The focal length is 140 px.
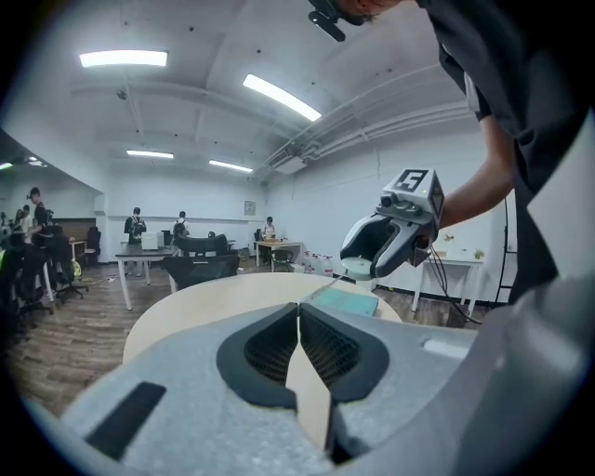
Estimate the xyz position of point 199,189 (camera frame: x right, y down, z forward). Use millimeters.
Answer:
(-3303, -1502, 4028)

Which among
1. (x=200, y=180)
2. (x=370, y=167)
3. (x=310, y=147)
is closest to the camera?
(x=370, y=167)

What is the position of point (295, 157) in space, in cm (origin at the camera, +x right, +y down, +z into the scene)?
(-7.8, -193.6, 330.1)

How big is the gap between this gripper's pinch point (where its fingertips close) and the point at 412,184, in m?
0.22

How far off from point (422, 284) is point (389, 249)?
271.6 cm

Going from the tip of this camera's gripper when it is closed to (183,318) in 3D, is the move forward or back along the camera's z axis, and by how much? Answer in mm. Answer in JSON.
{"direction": "forward", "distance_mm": 271}

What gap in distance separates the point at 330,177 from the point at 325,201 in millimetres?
627

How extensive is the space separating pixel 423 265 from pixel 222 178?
237.92 inches

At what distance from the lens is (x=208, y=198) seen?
426.2 cm

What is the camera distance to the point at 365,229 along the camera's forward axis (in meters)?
0.23

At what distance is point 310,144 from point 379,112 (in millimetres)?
1686

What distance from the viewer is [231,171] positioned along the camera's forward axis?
4.55 metres

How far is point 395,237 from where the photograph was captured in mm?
171

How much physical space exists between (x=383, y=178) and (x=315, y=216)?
6.103 feet

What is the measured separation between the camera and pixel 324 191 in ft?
11.34

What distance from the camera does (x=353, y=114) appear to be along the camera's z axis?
2.22 meters

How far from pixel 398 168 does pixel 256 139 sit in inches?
136.74

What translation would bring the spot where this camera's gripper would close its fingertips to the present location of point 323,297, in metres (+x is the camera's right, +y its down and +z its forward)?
(0.094, 0.196, 0.414)

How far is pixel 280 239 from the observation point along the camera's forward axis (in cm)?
437.1

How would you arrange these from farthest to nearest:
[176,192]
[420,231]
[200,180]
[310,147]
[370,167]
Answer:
[200,180] → [176,192] → [310,147] → [370,167] → [420,231]

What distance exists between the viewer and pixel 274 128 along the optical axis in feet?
8.87

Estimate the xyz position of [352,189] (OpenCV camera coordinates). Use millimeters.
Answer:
(1196, -985, 2896)

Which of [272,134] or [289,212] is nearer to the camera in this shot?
[272,134]

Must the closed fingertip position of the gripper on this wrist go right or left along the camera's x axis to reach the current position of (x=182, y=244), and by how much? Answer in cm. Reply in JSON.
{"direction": "left", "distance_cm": 75.4}

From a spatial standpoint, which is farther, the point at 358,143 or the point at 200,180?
the point at 200,180

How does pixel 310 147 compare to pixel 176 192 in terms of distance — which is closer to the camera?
pixel 310 147

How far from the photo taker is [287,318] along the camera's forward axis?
9.0 centimetres
